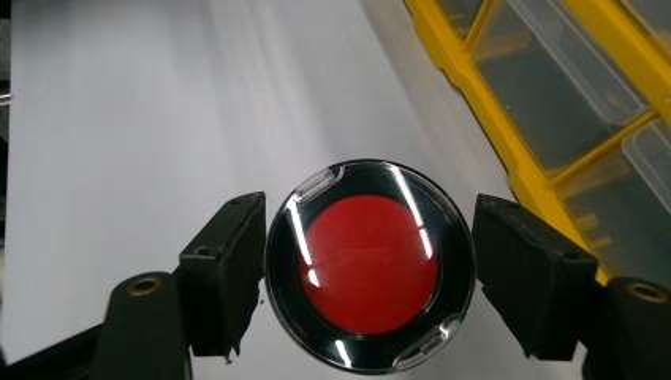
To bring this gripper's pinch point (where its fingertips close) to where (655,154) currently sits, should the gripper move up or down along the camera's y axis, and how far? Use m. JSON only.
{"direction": "up", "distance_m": 0.022}

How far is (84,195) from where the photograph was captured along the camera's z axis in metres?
0.240

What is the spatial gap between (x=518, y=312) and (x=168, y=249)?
212 millimetres

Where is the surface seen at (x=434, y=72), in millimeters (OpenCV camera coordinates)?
(85, -100, 292)

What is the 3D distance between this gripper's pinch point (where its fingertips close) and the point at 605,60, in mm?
143

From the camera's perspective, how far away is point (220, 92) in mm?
278

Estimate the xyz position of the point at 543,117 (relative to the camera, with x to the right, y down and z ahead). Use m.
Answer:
(0.132, -0.045, 0.216)

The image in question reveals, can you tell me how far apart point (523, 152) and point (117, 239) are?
10.98 inches

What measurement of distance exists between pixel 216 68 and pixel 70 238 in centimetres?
16.6

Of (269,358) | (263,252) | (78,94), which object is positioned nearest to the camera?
(263,252)

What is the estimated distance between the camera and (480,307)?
0.704 feet

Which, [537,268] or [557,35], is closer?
[537,268]

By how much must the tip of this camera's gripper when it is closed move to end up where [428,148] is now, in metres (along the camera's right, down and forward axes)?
(0.062, -0.038, 0.148)

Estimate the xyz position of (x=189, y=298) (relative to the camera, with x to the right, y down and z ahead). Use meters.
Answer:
(-0.028, 0.021, 0.067)

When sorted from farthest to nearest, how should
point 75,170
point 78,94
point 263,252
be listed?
point 78,94 > point 75,170 > point 263,252

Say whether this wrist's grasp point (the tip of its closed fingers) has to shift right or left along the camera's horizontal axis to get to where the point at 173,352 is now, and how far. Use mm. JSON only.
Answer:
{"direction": "left", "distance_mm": 32}

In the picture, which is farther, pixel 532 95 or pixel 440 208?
pixel 532 95

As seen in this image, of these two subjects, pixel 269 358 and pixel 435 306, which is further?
pixel 269 358

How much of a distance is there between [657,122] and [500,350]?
0.470 ft

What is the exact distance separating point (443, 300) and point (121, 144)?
263 millimetres

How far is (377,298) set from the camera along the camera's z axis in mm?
81

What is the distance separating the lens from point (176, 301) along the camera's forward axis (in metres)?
0.060

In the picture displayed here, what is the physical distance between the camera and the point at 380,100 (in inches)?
10.95

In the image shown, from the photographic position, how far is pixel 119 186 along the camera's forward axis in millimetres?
243

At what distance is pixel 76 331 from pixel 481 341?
0.243 metres

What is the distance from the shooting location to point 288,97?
27.7cm

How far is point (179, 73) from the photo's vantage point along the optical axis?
28.5cm
